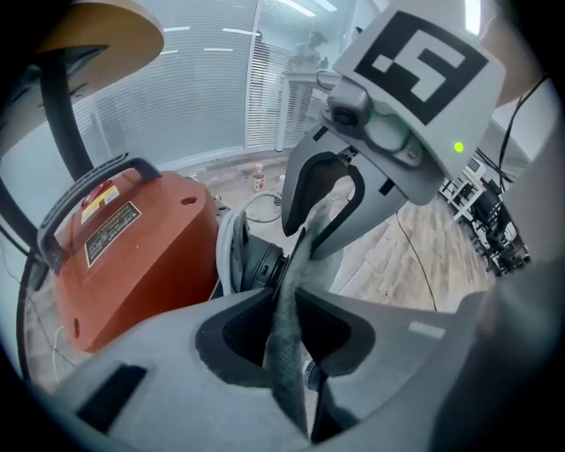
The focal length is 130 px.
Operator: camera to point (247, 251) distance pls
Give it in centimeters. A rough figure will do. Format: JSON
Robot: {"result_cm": 12}
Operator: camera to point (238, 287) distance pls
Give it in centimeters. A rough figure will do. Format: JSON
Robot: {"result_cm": 11}
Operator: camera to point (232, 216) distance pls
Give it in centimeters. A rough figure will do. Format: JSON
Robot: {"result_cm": 12}
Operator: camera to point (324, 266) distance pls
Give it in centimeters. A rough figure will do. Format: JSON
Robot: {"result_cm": 14}
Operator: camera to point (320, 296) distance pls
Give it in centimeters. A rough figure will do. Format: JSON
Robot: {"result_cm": 8}
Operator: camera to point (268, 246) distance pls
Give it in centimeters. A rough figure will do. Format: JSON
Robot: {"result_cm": 13}
